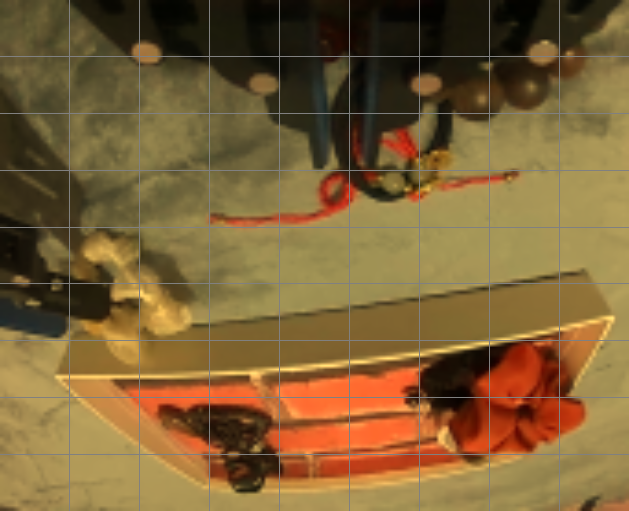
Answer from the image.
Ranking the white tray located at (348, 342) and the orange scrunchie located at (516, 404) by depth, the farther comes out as the orange scrunchie.
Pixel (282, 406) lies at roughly 27.2 cm from the camera.
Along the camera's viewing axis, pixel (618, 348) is 23.3 cm out.
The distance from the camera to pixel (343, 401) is 26.6 cm.
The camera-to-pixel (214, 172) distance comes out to 14.3 cm.
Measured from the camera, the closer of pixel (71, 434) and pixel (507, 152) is pixel (507, 152).
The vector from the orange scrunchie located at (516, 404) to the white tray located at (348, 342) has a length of 12.8 cm.
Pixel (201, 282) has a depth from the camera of 18.3 cm.
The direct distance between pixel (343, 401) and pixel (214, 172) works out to 19.5 cm.
